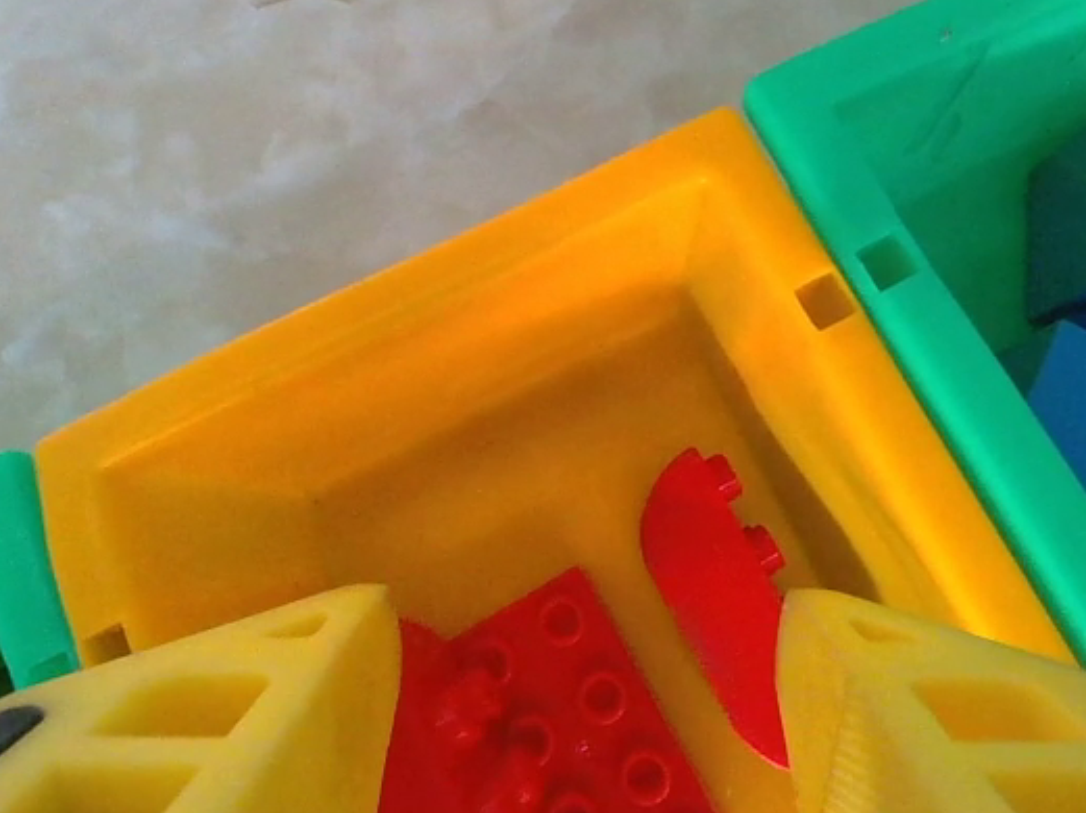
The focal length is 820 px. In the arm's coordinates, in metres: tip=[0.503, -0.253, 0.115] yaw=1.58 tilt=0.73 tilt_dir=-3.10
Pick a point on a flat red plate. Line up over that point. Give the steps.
Flat red plate: at (563, 709)
Spot straight below the gripper: (595, 600)
Error right in the image ≈ -0.006 m
Error up in the image ≈ -0.020 m
Image right, in the arm's axes = (cos(yaw), sin(yaw)) = (cos(1.58), sin(1.58)) = (-0.009, 1.000)
Image up, in the arm's axes = (-sin(yaw), cos(yaw)) = (-1.000, -0.009)
Move = error right * image right + error up * image up = -0.006 * (-0.009, 1.000) + (-0.020) * (-1.000, -0.009) = (0.020, -0.006) m
Goal = tip + move = (0.503, -0.253) + (0.020, -0.006) = (0.523, -0.259) m
Distance to move = sqrt(0.020^2 + (-0.006)^2) = 0.021 m
Lined up before the move (within 0.02 m)? 0.021 >= 0.02, so no
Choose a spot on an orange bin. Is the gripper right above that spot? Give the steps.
Orange bin: at (428, 386)
Spot straight below the gripper: (595, 600)
Error right in the image ≈ -0.032 m
Error up in the image ≈ 0.039 m
Image right, in the arm's axes = (cos(yaw), sin(yaw)) = (cos(1.58), sin(1.58)) = (-0.009, 1.000)
Image up, in the arm's axes = (-sin(yaw), cos(yaw)) = (-1.000, -0.009)
Move = error right * image right + error up * image up = -0.032 * (-0.009, 1.000) + 0.039 * (-1.000, -0.009) = (-0.039, -0.032) m
Goal = tip + move = (0.503, -0.253) + (-0.039, -0.032) = (0.464, -0.285) m
Distance to move = sqrt((-0.039)^2 + (-0.032)^2) = 0.050 m
Lined up (within 0.02 m)? 0.050 >= 0.02, so no
